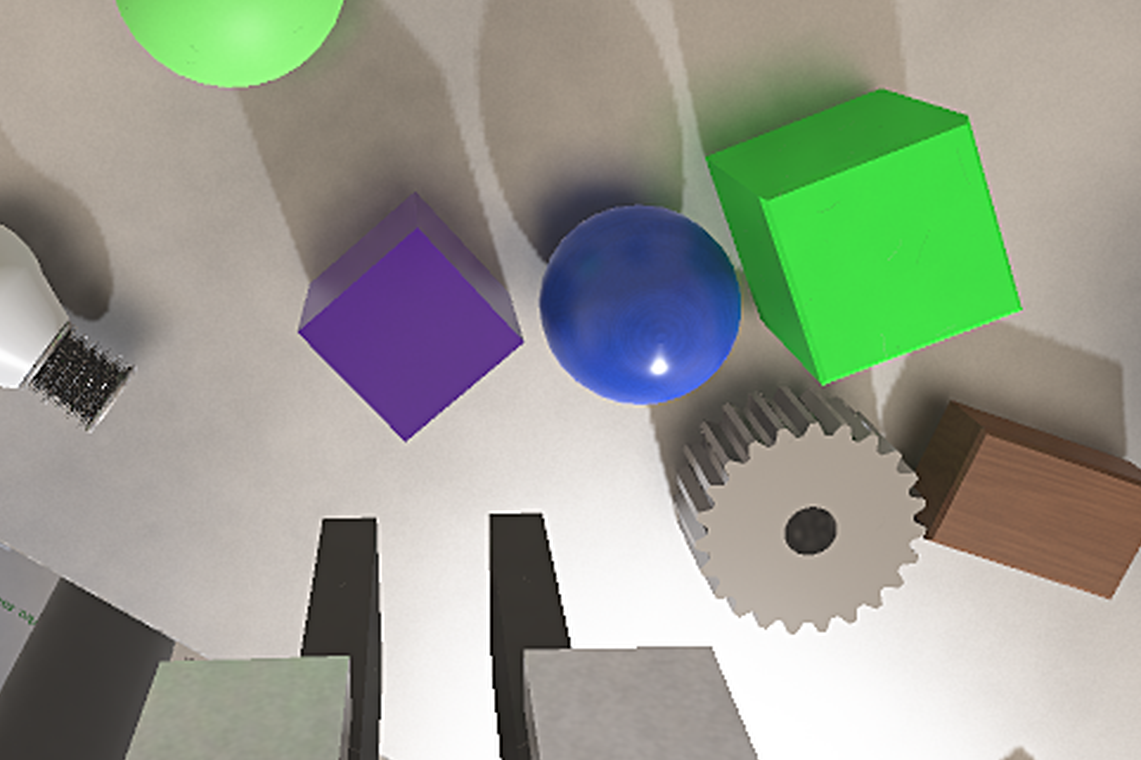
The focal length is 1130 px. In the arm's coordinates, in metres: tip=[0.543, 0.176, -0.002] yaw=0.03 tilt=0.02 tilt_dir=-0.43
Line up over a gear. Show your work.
Gear: at (784, 477)
Spot straight below the gripper: (421, 350)
Gap right in the image ~ 0.075 m
Gap up in the image ~ -0.035 m
Image right, in the arm's axes = (cos(yaw), sin(yaw)) = (cos(0.03), sin(0.03)) = (1.000, 0.030)
Image up, in the arm's axes = (-sin(yaw), cos(yaw)) = (-0.030, 1.000)
Move = gap right * image right + gap up * image up = 0.075 * (1.000, 0.030) + (-0.035) * (-0.030, 1.000) = (0.076, -0.033) m
New position = tip + move = (0.543, 0.176) + (0.076, -0.033) = (0.619, 0.143) m
Length of the move = sqrt(0.076**2 + (-0.033)**2) = 0.083 m
Lined up before moving (within 0.02 m)? 0.083 >= 0.02, so no
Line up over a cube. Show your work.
Cube: at (410, 318)
Spot straight below the gripper: (421, 350)
Gap right in the image ~ -0.002 m
Gap up in the image ~ 0.006 m
Image right, in the arm's axes = (cos(yaw), sin(yaw)) = (cos(0.03), sin(0.03)) = (1.000, 0.030)
Image up, in the arm's axes = (-sin(yaw), cos(yaw)) = (-0.030, 1.000)
Move = gap right * image right + gap up * image up = -0.002 * (1.000, 0.030) + 0.006 * (-0.030, 1.000) = (-0.002, 0.006) m
New position = tip + move = (0.543, 0.176) + (-0.002, 0.006) = (0.541, 0.182) m
Length of the move = sqrt((-0.002)**2 + 0.006**2) = 0.006 m
Lined up before moving (within 0.02 m)? 0.006 < 0.02, so yes
